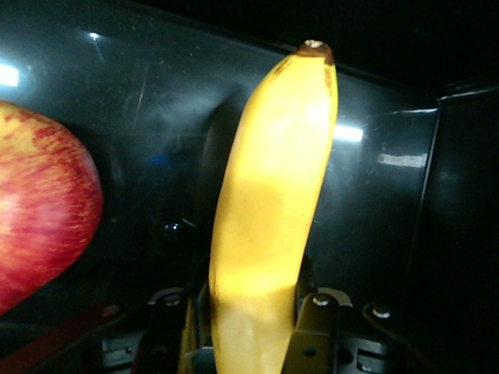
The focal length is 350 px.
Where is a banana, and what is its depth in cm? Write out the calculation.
Location: (279, 154)
Edge pixels: (220, 197), (312, 216)
Size in pixels = √((312 - 220)² + (216 - 197)²) = 94 px
Physical size ≈ 3.3 cm
Distance from the camera = focal length · physical size / size in pixels = 350 · 3.3 / 94 = 12.3 cm
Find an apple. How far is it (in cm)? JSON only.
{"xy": [46, 195], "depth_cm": 10.6}
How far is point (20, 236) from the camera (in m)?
0.101
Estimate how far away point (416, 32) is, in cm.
14.9
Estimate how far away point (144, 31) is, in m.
0.168
